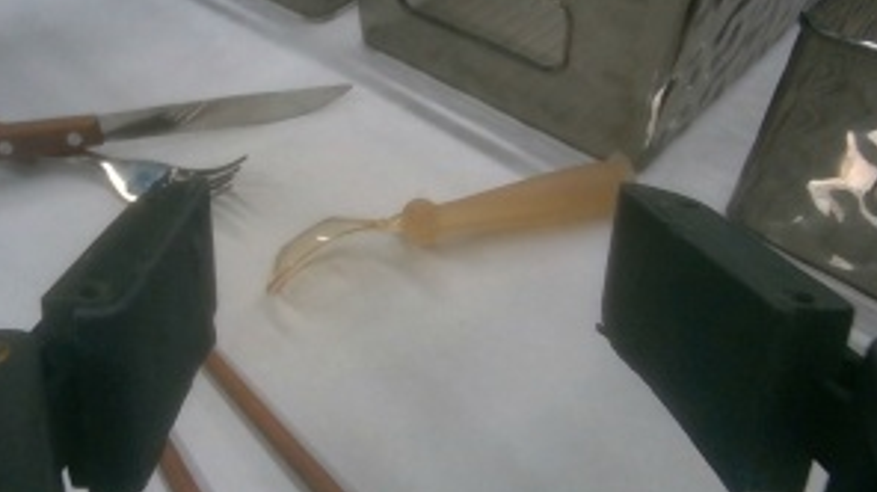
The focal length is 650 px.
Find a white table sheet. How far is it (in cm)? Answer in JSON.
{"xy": [428, 360], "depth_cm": 19.2}
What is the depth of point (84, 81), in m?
0.322
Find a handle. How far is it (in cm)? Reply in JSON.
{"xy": [567, 197], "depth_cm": 21.3}
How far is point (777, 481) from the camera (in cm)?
7.0
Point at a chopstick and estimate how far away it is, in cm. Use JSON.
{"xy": [303, 463], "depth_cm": 17.2}
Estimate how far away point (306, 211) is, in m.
0.241
